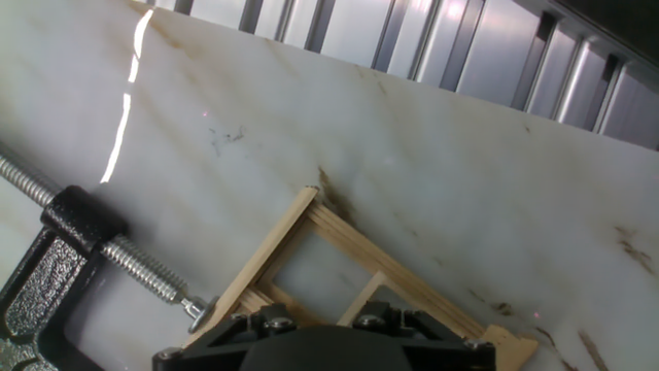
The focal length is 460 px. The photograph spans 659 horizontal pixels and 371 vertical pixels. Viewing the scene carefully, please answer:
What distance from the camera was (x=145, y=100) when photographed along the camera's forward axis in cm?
27.7

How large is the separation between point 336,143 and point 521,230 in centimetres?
11.5

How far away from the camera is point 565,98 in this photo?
0.256m

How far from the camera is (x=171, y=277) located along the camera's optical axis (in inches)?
10.60

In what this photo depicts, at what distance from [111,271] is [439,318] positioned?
19.7 cm

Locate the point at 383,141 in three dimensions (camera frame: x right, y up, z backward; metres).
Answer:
(0.029, 0.023, -0.265)

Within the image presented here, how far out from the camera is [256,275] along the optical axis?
0.261 m

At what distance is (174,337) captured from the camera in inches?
11.27

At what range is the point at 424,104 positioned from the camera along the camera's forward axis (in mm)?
262

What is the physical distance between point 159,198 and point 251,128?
0.071m

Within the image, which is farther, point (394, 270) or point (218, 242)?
point (218, 242)

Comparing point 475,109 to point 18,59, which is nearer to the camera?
point 475,109

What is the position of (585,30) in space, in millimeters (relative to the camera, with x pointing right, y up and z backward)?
(134, 80, -247)

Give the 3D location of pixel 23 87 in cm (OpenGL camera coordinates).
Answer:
(-18.8, 5.7, -28.3)

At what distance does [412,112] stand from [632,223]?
0.439 ft

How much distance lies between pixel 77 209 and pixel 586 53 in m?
0.294

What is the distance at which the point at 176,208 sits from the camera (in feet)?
0.917

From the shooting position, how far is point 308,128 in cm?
26.9

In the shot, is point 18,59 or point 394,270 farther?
point 18,59

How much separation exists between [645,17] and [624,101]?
4.4 cm

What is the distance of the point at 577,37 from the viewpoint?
0.253 metres
